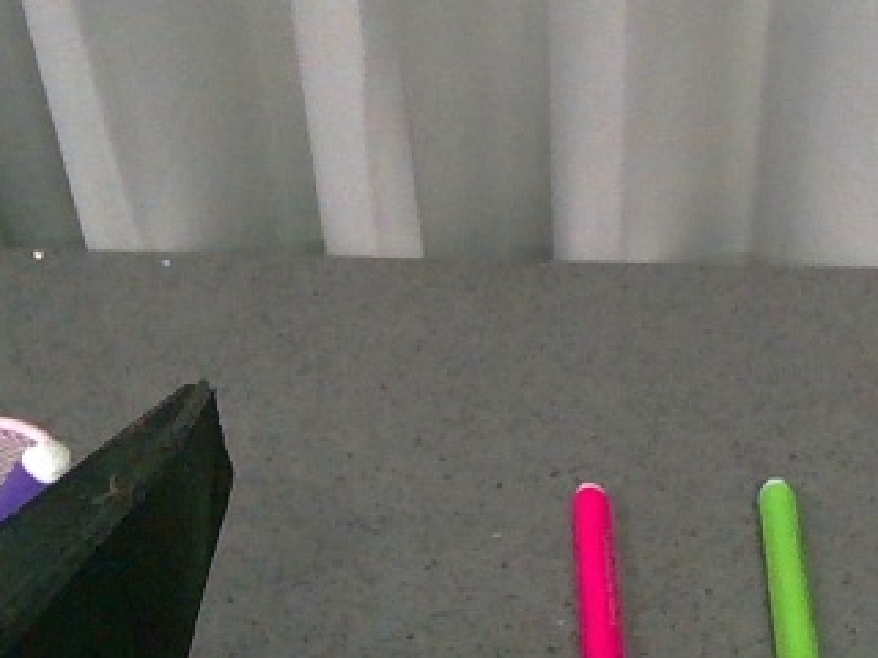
If the two vertical halves of the frame changed places, would the pink pen at (596, 533) be found to the left of the centre line?
Options: yes | no

yes

If the green marker at (777, 508) were moved to the opposite side of the gripper, would it then be to the right of the gripper from the camera's view?
Options: no | yes

no

Using clock directions with 12 straight ahead, is the pink pen at (596, 533) nearer 9 o'clock or 3 o'clock for someone in front of the camera facing it?
Options: 9 o'clock | 3 o'clock

9 o'clock

